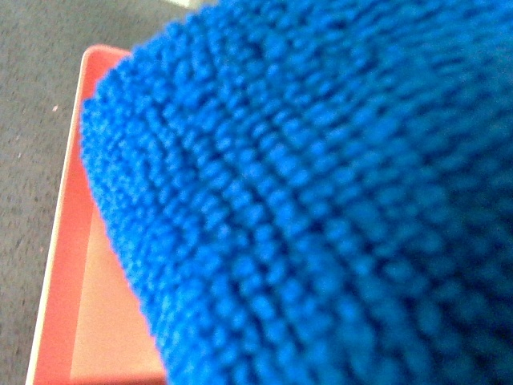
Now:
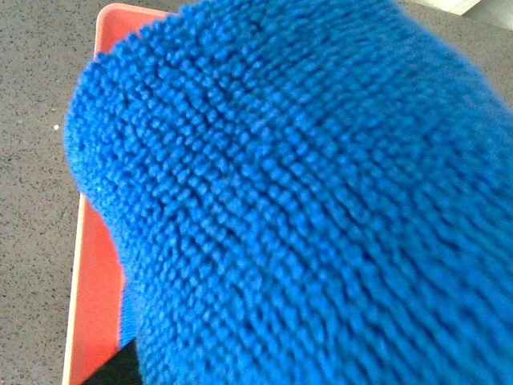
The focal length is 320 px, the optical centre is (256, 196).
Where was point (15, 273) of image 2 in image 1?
out of view
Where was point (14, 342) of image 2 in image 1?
out of view
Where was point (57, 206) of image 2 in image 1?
[16, 234]
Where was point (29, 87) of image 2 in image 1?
out of view
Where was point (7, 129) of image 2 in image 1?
out of view
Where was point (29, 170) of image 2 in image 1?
out of view
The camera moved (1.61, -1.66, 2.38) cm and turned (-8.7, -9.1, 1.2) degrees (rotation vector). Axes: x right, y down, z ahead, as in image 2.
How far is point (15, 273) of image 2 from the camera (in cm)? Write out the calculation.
Same point in image 1: out of view, so can't triangulate
Estimated depth ≈ 27.5 cm
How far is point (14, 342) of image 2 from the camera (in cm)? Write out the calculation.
Same point in image 1: out of view, so can't triangulate
Estimated depth ≈ 26.9 cm
